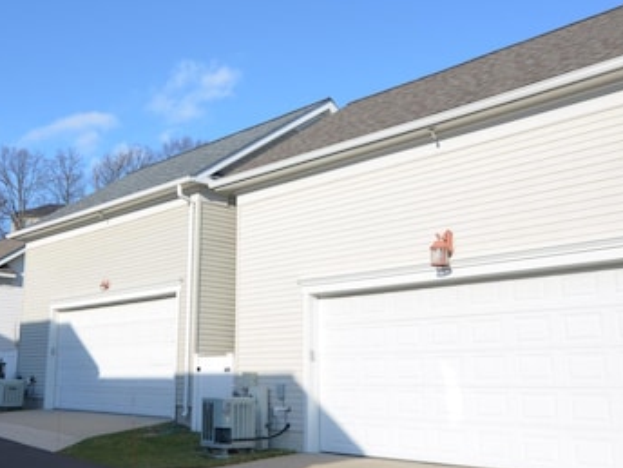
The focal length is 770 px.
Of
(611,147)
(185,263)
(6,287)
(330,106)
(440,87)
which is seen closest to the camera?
(611,147)

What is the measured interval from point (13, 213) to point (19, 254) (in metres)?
37.8

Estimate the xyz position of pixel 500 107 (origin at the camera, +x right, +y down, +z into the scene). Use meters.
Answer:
(2.49, -1.69, 10.67)

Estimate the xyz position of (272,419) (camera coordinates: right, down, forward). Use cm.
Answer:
(-67, 307, 1306)

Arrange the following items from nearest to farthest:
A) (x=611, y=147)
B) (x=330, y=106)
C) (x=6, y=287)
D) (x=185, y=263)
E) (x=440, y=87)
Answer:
(x=611, y=147)
(x=440, y=87)
(x=185, y=263)
(x=330, y=106)
(x=6, y=287)

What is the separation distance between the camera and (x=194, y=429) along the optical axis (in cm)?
1441

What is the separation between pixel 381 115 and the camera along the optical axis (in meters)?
13.3

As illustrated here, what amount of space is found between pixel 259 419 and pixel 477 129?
570 cm

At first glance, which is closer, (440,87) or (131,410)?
(440,87)

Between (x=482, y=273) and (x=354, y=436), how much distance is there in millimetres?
3393

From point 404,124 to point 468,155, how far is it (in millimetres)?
1062

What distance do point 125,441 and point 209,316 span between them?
3.16 metres

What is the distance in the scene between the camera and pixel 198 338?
15281 millimetres

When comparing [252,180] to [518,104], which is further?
[252,180]

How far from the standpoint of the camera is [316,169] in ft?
43.4

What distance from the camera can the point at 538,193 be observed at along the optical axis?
10359mm

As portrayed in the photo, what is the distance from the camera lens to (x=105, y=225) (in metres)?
18.4

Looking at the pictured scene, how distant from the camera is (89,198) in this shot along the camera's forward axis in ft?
67.0

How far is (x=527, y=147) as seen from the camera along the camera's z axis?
415 inches

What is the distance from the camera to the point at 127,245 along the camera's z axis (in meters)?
17.5

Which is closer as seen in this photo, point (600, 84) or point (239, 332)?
point (600, 84)

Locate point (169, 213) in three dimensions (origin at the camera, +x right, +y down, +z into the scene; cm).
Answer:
(-307, -45, 1647)

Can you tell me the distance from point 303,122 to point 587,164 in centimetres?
925
